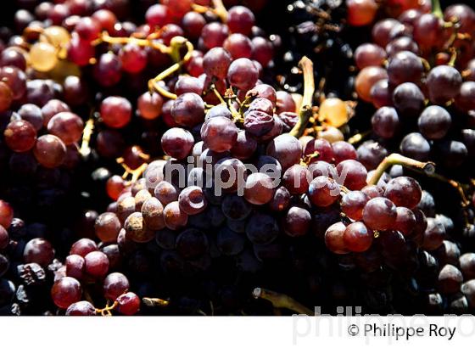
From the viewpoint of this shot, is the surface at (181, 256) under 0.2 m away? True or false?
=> false
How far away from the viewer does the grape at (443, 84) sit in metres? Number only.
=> 0.399
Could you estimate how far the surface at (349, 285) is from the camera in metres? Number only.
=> 0.371
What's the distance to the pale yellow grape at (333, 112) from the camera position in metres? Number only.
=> 0.413
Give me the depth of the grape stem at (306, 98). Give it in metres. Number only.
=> 0.382
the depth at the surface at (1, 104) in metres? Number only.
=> 0.394
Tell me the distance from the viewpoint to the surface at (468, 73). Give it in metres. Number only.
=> 0.420
